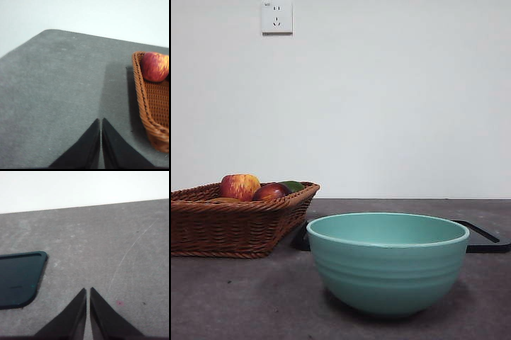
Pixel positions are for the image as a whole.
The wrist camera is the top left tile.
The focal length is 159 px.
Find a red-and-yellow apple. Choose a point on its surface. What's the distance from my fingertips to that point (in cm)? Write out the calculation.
Where the fingertips would meet: pixel (102, 123), depth: about 12.3 cm
Red-and-yellow apple: pixel (155, 66), depth: about 36.8 cm
Ahead = object depth - fingertip depth = 36.8 - 12.3 = 24.5 cm
Right of the fingertips: about 12.3 cm
Down from the fingertips: about -7.1 cm
Straight-line distance = sqrt(ahead^2 + right^2 + down^2) = sqrt(24.5^2 + 12.3^2 + (-7.1)^2) = 28.3 cm
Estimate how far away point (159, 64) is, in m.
0.366
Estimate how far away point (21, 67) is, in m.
0.394
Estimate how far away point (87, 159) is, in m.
0.073
